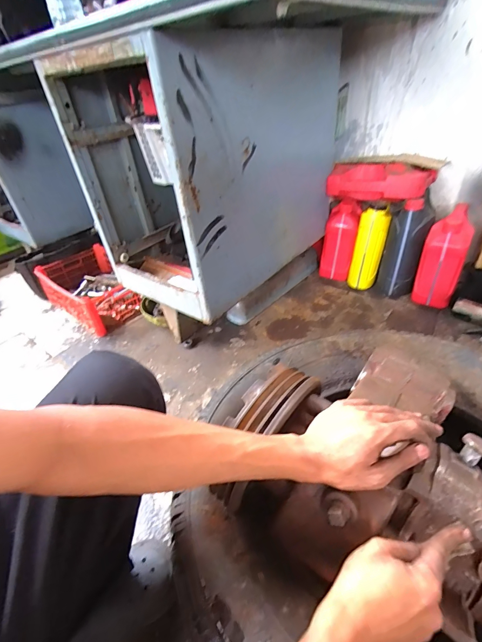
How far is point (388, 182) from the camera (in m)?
0.94
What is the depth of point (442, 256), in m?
0.97
